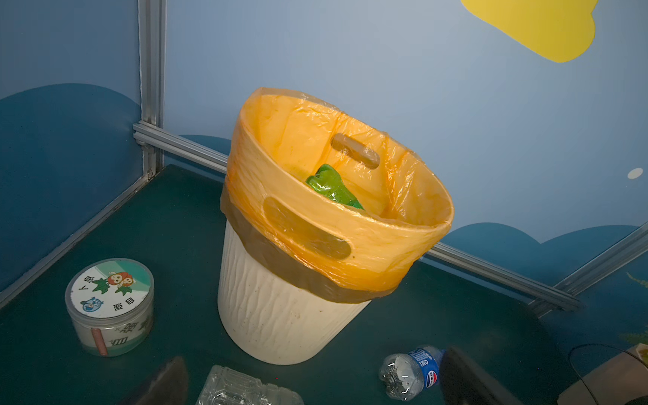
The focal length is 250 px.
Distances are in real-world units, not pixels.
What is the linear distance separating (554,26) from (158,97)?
2.336 ft

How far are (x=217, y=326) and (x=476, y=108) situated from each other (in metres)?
0.591

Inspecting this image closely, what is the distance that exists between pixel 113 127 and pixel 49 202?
0.157m

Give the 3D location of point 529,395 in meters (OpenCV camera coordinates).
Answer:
(0.420, 0.371, 0.525)

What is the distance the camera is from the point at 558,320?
719 mm

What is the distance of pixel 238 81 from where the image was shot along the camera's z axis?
504 mm

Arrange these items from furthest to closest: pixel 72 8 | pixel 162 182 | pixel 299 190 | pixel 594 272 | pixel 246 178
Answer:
pixel 594 272, pixel 162 182, pixel 72 8, pixel 246 178, pixel 299 190

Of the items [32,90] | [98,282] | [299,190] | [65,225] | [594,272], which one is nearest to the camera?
[299,190]

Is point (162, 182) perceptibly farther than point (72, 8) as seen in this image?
Yes

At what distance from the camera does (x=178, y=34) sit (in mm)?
462

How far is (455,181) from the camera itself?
599 mm

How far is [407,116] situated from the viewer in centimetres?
53.0

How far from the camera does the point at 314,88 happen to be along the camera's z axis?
20.07 inches

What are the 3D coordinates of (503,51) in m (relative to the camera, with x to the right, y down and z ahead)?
(0.305, -0.241, 0.463)

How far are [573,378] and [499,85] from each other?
0.672m

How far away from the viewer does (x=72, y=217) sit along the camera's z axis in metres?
0.392

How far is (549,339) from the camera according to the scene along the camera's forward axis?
0.700 metres

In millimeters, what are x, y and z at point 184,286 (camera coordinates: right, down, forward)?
(-227, 127, 389)

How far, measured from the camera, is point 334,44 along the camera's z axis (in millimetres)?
468

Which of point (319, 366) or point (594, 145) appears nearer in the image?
point (319, 366)

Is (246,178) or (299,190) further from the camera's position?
(246,178)

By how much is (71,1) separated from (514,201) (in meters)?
0.853

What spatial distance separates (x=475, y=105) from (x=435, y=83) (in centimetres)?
9.1
